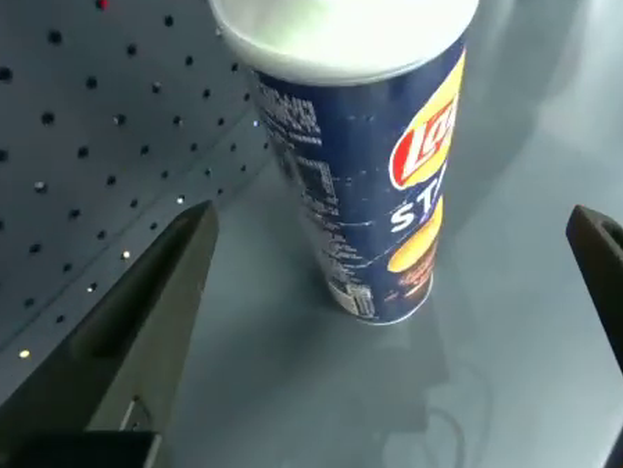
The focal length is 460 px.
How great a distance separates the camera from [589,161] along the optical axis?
0.31 m

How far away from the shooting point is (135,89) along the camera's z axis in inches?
10.18

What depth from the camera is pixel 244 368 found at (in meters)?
0.29

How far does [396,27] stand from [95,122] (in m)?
0.19

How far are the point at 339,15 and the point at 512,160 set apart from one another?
259mm

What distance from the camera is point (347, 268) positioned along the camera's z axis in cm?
21.3

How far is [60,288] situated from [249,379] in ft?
0.41

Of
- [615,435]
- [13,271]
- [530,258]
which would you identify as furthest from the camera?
[530,258]

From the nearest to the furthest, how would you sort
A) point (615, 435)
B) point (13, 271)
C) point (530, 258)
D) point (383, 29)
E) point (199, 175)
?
point (383, 29), point (615, 435), point (13, 271), point (530, 258), point (199, 175)

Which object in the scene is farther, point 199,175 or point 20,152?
point 199,175

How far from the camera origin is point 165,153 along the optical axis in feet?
0.96

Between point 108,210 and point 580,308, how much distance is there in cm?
29.2

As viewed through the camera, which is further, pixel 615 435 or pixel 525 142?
pixel 525 142

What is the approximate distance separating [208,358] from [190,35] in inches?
7.74

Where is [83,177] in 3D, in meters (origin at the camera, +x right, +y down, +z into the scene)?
(-0.122, -0.031, 0.261)

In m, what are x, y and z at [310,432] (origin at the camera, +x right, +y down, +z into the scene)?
(0.000, 0.116, 0.265)

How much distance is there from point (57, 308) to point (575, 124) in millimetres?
382

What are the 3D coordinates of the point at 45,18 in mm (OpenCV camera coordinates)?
(-114, -93, 210)

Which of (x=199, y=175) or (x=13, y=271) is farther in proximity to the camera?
(x=199, y=175)

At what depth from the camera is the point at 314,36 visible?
113 mm

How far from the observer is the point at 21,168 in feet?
0.77

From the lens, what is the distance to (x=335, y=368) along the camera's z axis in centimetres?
28.0

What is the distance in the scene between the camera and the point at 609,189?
29.9cm
